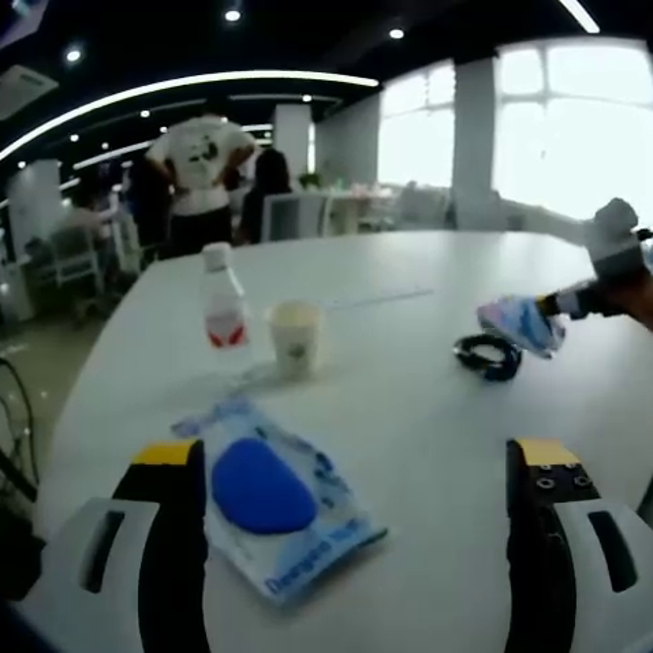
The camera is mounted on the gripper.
Figure out the length of the paper cup at x=295, y=336. Give it in cm. No need to be exact. -> 9 cm.
Please check if the paper cup at x=295, y=336's width goes beyond 2 cm. Return a boolean. -> True
What's the depth of the white table at x=410, y=410 in this frame? Give it in cm. No need to be exact. -> 31 cm.
Check which of the blue packet at x=518, y=324 and the person at x=202, y=165 is farther from the camera. -> The person.
So how far away from us is the paper cup at x=295, y=336 in this picture? Give it in cm. No need to be exact. -> 33 cm.
